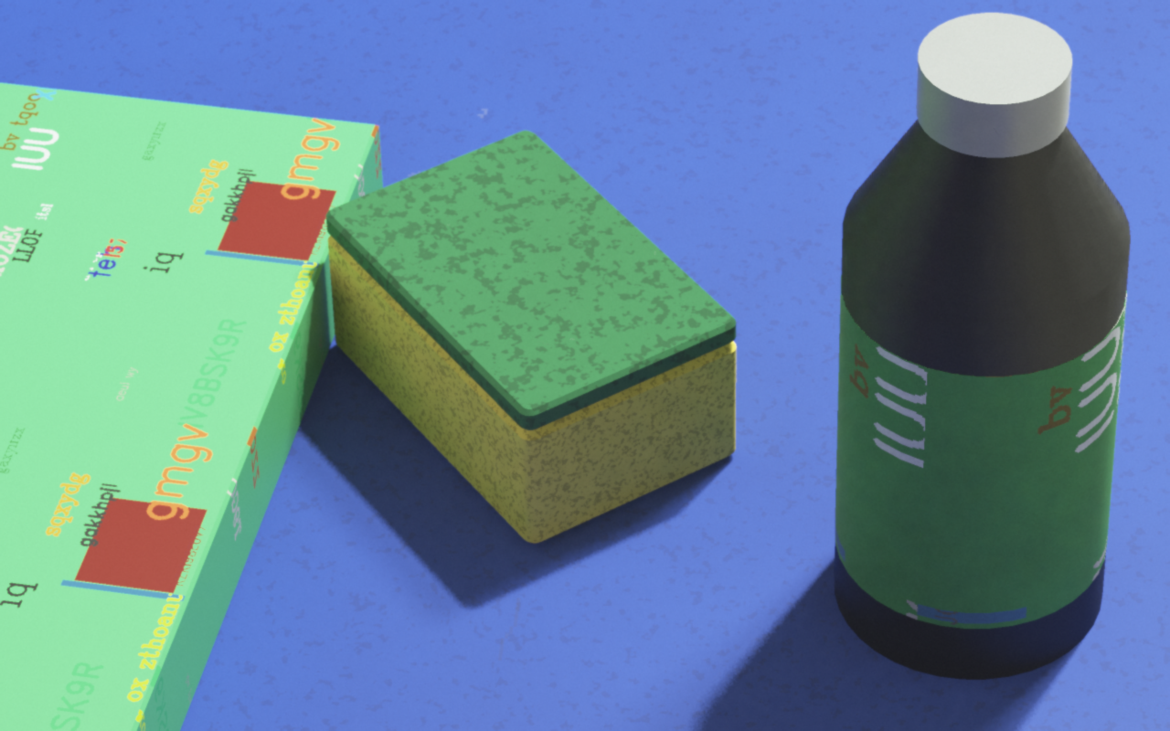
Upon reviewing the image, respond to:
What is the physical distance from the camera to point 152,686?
887 mm

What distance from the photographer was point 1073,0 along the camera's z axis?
110.6 centimetres

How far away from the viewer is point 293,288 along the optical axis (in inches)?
38.69

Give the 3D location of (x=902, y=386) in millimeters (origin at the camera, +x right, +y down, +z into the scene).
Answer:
(64, 4, 875)

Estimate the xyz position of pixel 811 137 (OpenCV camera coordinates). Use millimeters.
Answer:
(55, -56, 1065)

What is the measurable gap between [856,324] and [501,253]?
11.8 centimetres

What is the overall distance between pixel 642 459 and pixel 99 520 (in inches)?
4.74

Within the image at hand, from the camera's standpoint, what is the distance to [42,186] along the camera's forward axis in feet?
3.323

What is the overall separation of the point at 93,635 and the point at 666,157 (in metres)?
0.228

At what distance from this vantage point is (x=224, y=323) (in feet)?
3.194

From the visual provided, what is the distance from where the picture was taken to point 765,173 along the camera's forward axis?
1054 millimetres

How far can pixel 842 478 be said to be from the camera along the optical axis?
913 mm

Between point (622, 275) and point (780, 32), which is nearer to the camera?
point (622, 275)

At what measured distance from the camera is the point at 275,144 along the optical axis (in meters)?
1.023

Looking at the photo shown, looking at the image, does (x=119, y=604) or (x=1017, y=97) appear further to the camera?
(x=119, y=604)

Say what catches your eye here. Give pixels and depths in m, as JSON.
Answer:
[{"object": "sponge", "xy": [533, 334], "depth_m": 0.948}]

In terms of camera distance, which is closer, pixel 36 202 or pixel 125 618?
pixel 125 618

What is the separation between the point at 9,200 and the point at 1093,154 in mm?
261
